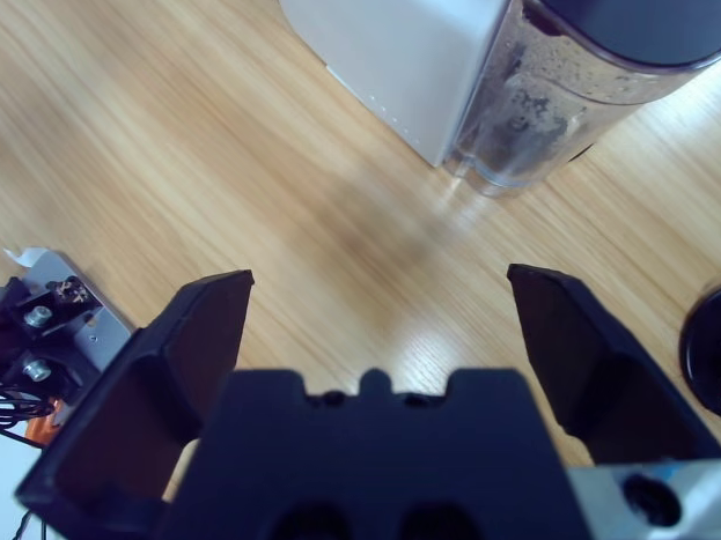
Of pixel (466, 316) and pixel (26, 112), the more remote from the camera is pixel (26, 112).
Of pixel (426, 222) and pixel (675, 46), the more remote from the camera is pixel (426, 222).
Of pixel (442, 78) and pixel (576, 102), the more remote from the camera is pixel (442, 78).
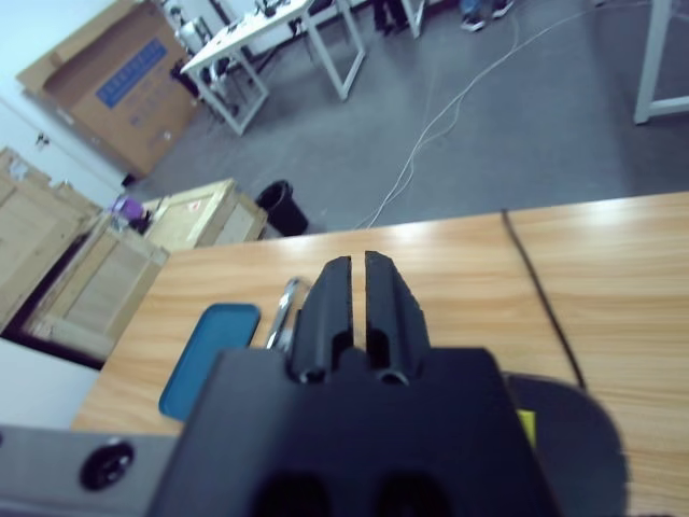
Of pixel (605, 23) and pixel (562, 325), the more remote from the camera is pixel (605, 23).
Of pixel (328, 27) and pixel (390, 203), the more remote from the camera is pixel (328, 27).
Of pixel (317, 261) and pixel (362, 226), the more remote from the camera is pixel (362, 226).
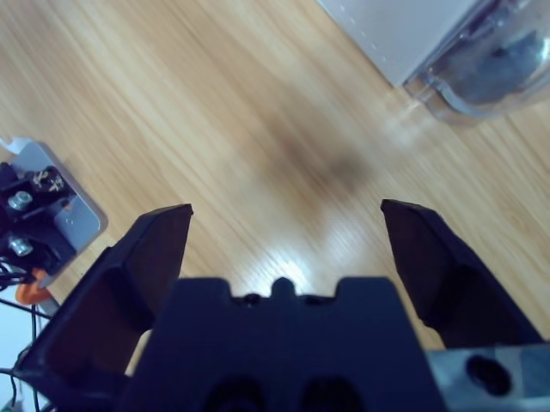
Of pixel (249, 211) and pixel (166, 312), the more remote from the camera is pixel (249, 211).
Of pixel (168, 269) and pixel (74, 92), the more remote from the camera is pixel (74, 92).
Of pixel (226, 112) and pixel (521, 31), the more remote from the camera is pixel (226, 112).
